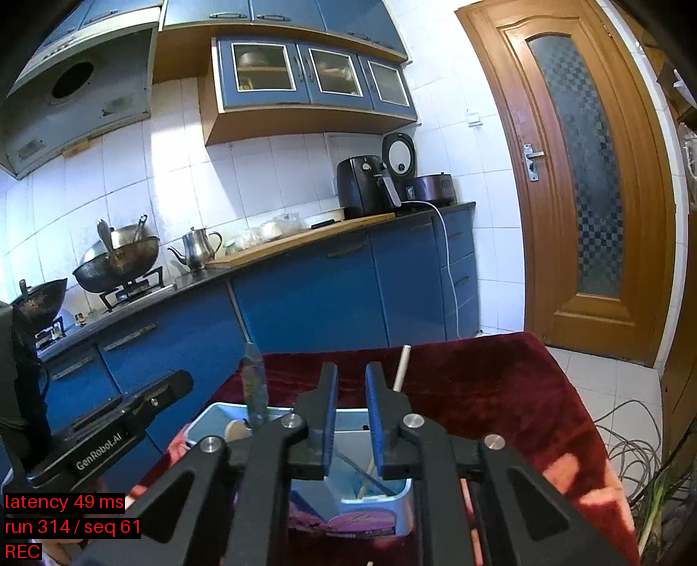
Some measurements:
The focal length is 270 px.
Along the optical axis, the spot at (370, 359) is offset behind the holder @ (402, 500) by 12 inches.
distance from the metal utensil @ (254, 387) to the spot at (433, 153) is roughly 60 inches
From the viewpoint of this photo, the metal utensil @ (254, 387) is 8 inches away.
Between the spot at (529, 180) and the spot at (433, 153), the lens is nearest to the spot at (529, 180).
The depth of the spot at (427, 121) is 48 inches.
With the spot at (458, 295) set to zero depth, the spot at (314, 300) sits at -20 inches.
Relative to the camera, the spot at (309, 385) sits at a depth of 16 inches.
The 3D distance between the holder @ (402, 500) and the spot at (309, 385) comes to 11 inches.
